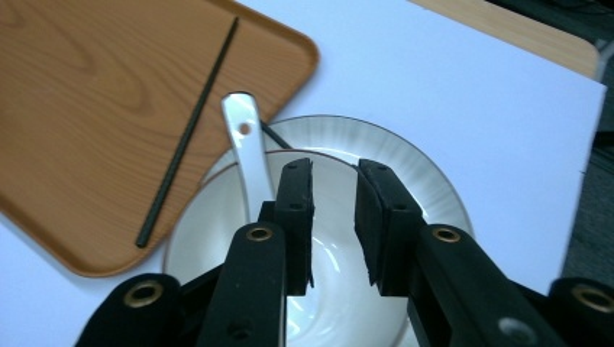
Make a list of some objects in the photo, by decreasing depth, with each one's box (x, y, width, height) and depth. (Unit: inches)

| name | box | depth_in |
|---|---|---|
| brown wooden tray | [0, 0, 319, 276] | 10.5 |
| black chopstick | [261, 120, 30, 29] | 8.9 |
| white bowl | [165, 150, 242, 197] | 7.1 |
| white plate | [165, 116, 306, 230] | 7.1 |
| white spoon | [222, 93, 52, 130] | 6.3 |

